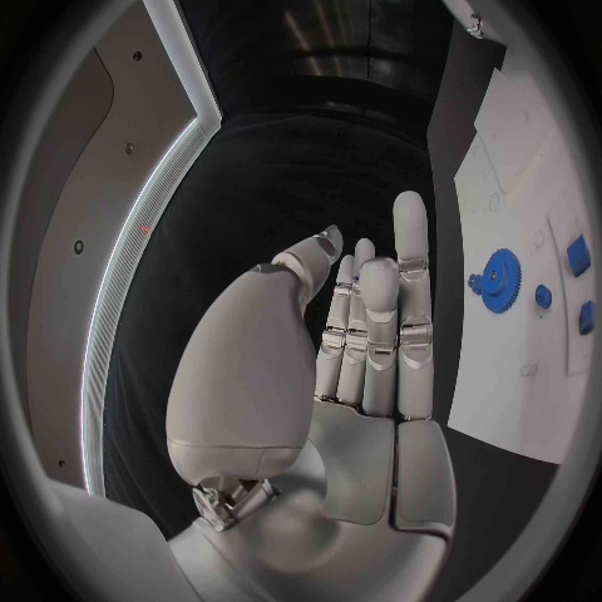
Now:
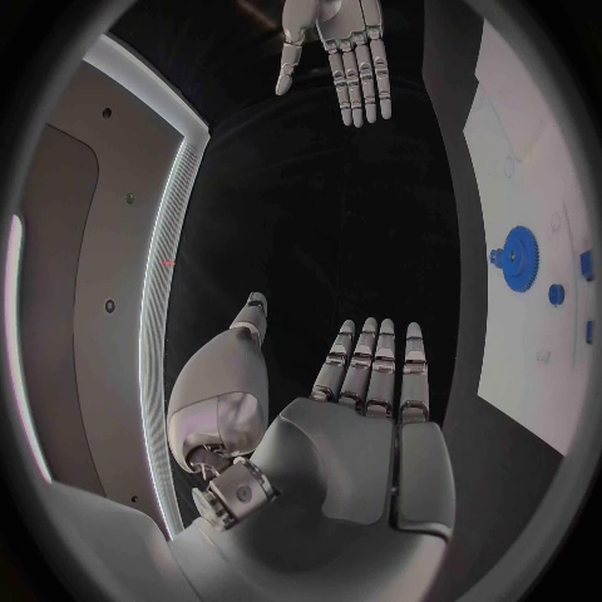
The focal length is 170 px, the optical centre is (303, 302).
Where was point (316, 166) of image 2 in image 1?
[312, 182]
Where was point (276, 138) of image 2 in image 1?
[281, 147]
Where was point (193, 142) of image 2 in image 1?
[204, 124]
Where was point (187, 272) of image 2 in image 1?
[162, 246]
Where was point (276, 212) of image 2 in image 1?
[263, 213]
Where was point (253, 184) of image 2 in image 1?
[249, 182]
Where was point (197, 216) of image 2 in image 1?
[187, 194]
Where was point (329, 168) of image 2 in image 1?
[323, 187]
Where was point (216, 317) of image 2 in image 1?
[179, 299]
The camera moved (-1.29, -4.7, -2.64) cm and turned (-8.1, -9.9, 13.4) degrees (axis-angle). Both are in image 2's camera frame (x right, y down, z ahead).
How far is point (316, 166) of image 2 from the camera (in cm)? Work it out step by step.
Same point in image 1: (312, 182)
Lens distortion: too large to triangulate
Depth by eye ≈ 51.5 cm
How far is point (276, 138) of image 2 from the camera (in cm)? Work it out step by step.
Same point in image 1: (281, 147)
Lens distortion: too large to triangulate
Depth by eye ≈ 61.6 cm
